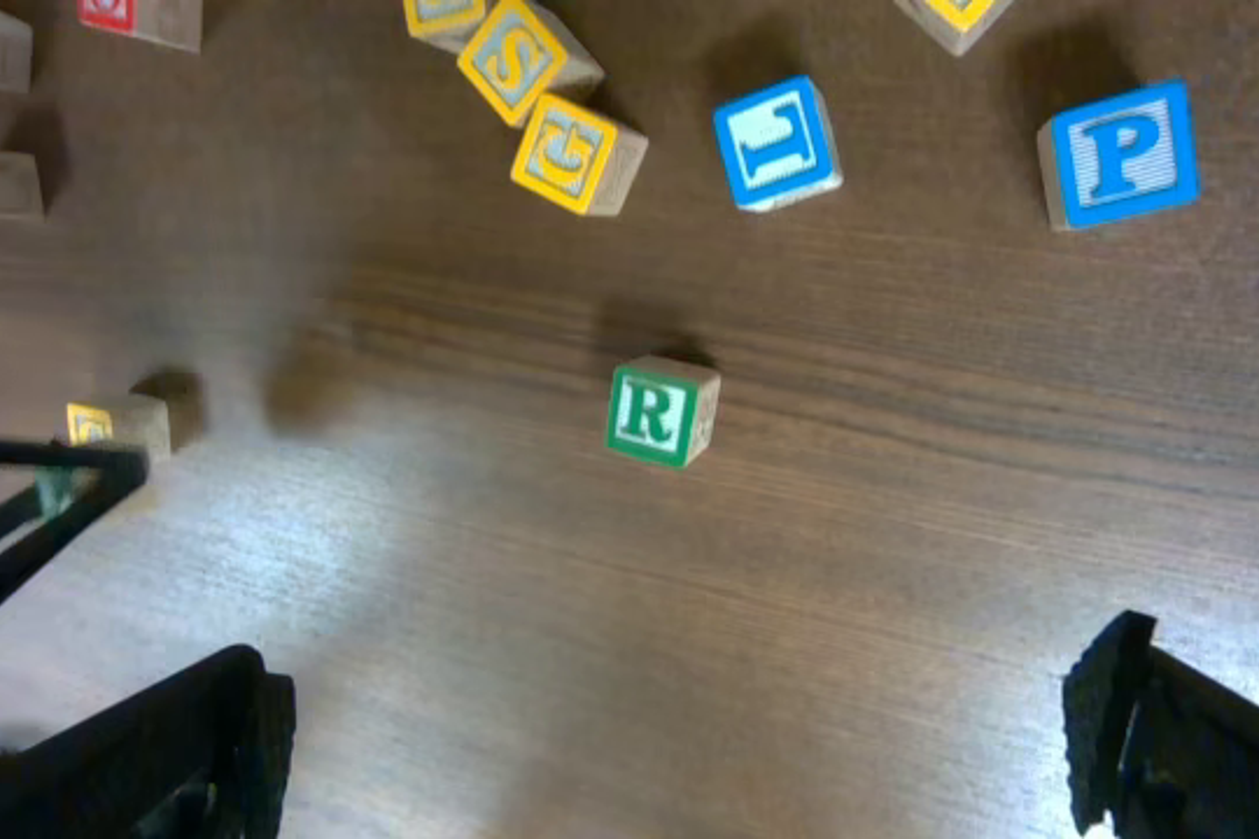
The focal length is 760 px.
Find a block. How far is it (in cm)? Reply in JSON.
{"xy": [1120, 164], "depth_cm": 19.6}
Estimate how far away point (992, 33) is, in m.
0.226
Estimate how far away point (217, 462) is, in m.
0.378
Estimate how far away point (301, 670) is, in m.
0.390
